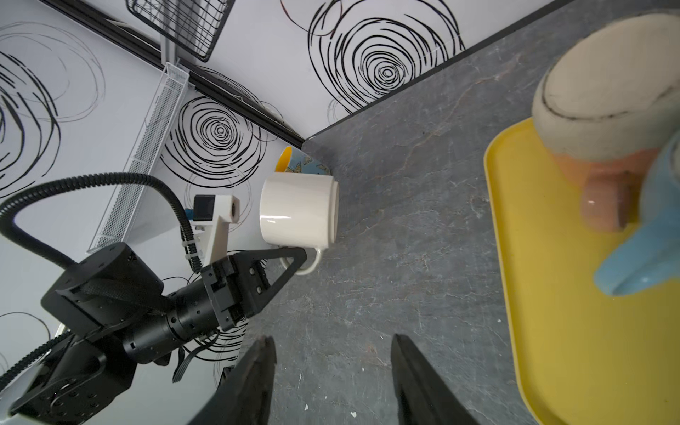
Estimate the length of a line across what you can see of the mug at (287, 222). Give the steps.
Actual span ≈ 8.5 cm
Opposite edges: (259, 221), (337, 226)
Apparent span = √((337 − 259)² + (226 − 221)²) = 78 px
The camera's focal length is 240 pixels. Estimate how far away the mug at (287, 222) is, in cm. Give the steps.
Distance from the camera = focal length × actual span / apparent span = 240 × 8.5 / 78 = 26.2 cm
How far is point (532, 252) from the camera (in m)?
0.225
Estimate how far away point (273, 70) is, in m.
0.614
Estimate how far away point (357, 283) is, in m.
0.399
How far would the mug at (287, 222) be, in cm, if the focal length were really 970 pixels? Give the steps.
Distance from the camera = focal length × actual span / apparent span = 970 × 8.5 / 78 = 105.7 cm
